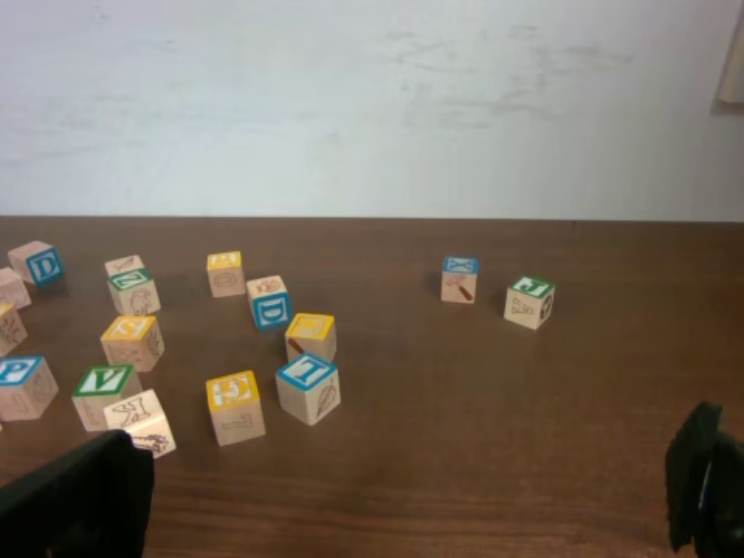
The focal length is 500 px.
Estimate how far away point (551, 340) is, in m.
0.411
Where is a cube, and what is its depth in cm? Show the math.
Position in the image: (234, 396)
Edge pixels: (227, 375), (243, 438)
Size in pixels = sqrt((243 - 227)^2 + (438 - 375)^2) = 65 px
Real size ≈ 4.1 cm
Depth = focal length * real size / size in pixels = 500 * 4.1 / 65 = 31.5 cm
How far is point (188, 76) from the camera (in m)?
0.566
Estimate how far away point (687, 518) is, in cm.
8.6
